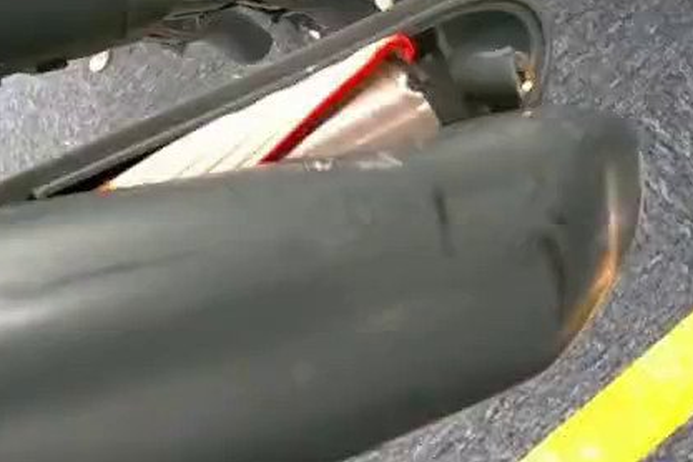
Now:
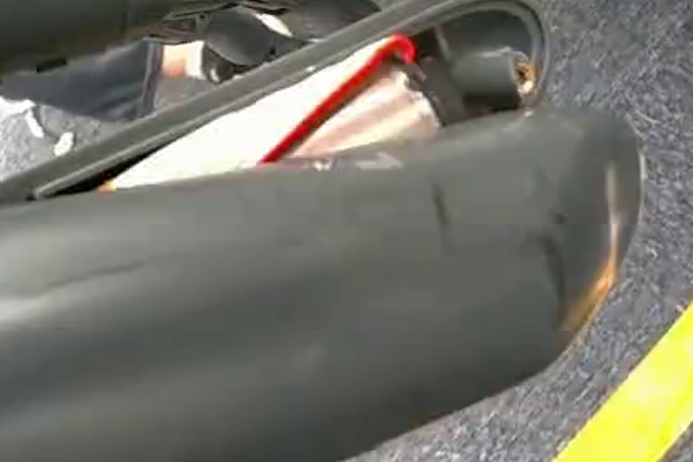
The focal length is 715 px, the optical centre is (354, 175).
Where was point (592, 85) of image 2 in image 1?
[644, 51]
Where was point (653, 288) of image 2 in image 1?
[683, 268]
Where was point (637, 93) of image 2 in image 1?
[691, 65]
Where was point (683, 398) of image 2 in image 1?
out of view
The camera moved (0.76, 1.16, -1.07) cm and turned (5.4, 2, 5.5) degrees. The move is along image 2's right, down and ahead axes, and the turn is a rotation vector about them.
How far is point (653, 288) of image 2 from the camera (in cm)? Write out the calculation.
Same point in image 1: (683, 268)
Lens distortion: small
Corrected for the turn = (683, 268) rotated by (-5.4, -2, -5.5) degrees = (668, 304)
Parallax in y = 304 − 288 = 16 px
Pixels from centre = 304 − 175 = 129 px
Depth = (focal length × move down − pixels from centre × move ahead) ÷ parallax = (715 × 1.16 − 129 × (-1.07)) ÷ 16 = (829.4 − (-138.03)) ÷ 16 = 967.43 ÷ 16 = 60.5 cm
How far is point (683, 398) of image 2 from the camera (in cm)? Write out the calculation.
Same point in image 1: out of view, so can't triangulate
Depth ≈ 55.5 cm
